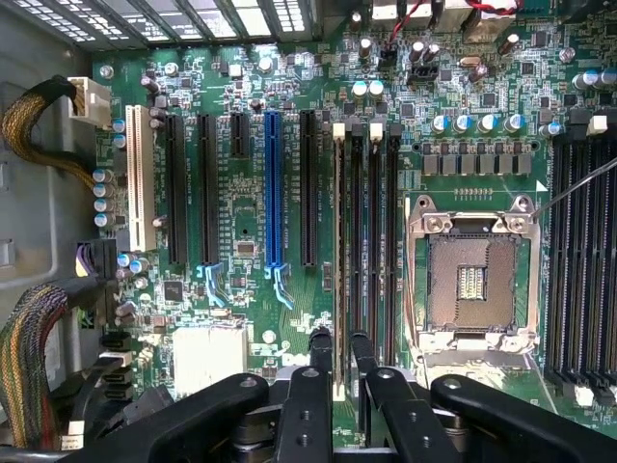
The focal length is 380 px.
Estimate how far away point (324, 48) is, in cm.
22.2
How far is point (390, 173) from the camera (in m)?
0.22
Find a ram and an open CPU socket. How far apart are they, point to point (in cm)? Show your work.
Ram: pixel (339, 241), depth ≈ 22.5 cm
Open CPU socket: pixel (471, 281), depth ≈ 22.2 cm
Gap across the image ≈ 8.1 cm
Depth gap = 22.5 − 22.2 = 0.3 cm
Straight-line distance = √(gap across the image² + depth gap²) = √(8.1² + 0.3²) = 8.1 cm
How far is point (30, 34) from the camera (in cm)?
20.0
